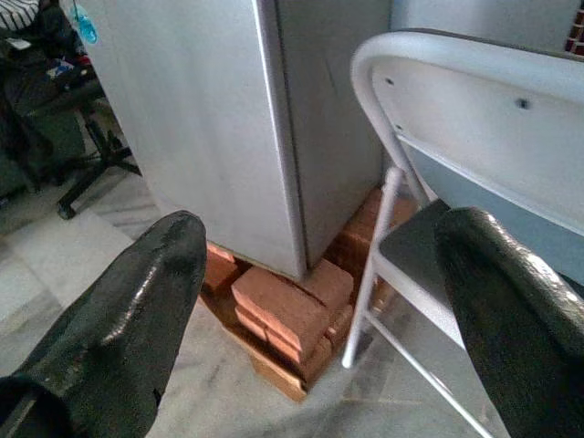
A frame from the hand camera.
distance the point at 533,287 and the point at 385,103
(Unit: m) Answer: 0.336 m.
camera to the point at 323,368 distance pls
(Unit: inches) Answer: 33.5 in.
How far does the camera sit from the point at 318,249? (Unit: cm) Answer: 82.2 cm.
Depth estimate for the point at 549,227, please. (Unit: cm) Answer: 34.9 cm.
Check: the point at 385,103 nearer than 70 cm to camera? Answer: Yep.
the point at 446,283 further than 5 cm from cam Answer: Yep.
